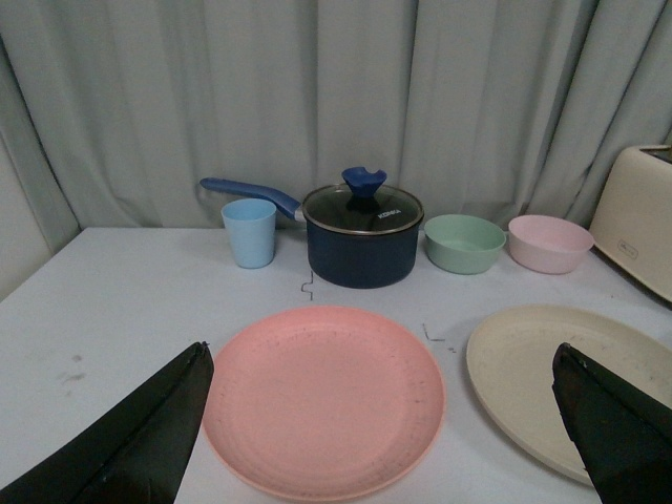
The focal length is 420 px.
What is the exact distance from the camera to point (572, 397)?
9.1cm

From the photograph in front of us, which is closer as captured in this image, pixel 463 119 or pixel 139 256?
pixel 463 119

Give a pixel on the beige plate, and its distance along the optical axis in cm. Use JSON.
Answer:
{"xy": [525, 372], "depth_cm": 43.6}

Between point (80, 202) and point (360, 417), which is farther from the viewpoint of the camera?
point (80, 202)

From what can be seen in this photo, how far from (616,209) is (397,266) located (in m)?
0.34

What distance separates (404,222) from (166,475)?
0.48m

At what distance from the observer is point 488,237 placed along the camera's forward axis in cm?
63.9

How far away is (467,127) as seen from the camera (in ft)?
1.93

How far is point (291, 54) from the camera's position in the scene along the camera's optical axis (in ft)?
1.78

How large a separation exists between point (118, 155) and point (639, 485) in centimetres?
69.8

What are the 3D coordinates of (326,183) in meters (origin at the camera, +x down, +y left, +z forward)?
(-0.115, 0.015, 0.647)

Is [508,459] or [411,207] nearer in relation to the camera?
[508,459]

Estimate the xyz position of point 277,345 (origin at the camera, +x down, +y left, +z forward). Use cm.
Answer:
(9.7, 6.4, 46.4)

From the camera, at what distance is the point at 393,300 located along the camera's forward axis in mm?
552

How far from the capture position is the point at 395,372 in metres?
0.43

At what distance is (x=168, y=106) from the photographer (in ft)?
1.88

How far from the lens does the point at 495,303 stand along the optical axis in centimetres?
54.9

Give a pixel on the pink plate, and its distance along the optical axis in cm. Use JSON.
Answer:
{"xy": [323, 399], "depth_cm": 40.7}

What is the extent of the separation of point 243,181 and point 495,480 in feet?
1.66
